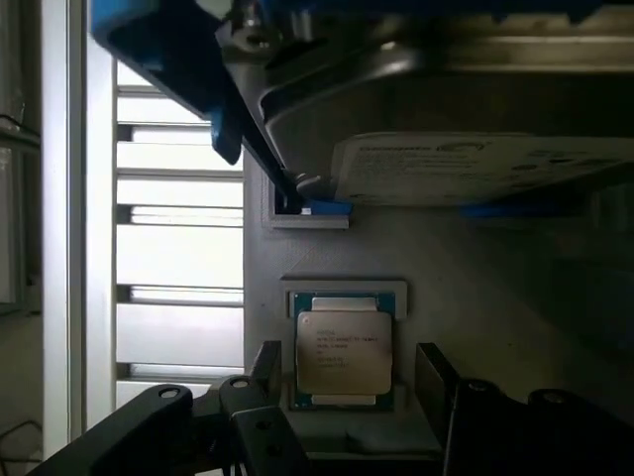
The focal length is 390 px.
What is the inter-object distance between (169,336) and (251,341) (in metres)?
0.043

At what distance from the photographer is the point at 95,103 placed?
0.625ft

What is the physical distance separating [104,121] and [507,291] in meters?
0.211

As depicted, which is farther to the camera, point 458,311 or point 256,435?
point 458,311

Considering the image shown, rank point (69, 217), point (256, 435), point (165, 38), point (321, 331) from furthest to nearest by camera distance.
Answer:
point (69, 217) > point (321, 331) > point (256, 435) > point (165, 38)

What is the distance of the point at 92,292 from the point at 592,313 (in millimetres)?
225

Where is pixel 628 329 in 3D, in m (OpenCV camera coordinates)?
(0.108, 0.030, 0.133)

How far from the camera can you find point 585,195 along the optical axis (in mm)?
136

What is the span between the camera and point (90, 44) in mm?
189

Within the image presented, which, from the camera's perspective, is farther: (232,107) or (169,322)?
(169,322)

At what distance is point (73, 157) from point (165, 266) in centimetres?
7.1

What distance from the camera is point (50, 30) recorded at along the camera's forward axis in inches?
7.33

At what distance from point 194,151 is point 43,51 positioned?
87 millimetres

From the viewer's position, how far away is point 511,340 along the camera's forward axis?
18.3 centimetres

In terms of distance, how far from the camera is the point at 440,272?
0.600ft

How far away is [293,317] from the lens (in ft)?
0.577

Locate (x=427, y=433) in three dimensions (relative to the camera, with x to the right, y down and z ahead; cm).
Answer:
(5.4, 9.2, 18.6)

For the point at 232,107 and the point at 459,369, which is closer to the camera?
the point at 232,107

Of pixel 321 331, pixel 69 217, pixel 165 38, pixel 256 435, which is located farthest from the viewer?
pixel 69 217

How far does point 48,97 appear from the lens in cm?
18.8

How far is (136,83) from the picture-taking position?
7.45 inches

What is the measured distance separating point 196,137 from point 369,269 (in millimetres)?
106

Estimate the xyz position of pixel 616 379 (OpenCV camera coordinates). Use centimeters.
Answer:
(14.1, 6.4, 18.1)
